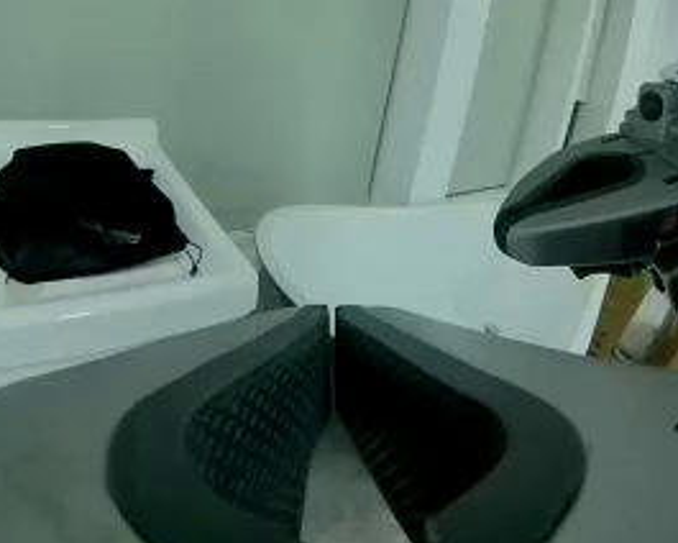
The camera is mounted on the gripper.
Tell me which of point 62,85 and point 275,60 is more distant from the lens.

point 275,60

How far is point 3,367 away from point 625,303? Answer in cm. Digits only.

169.9

How far from the camera would you say point 625,103 is? Answer in cm. Digits only.

217.8

Please report the distance between the lens and point 651,180. Answer in cm. Digits only.

16.5

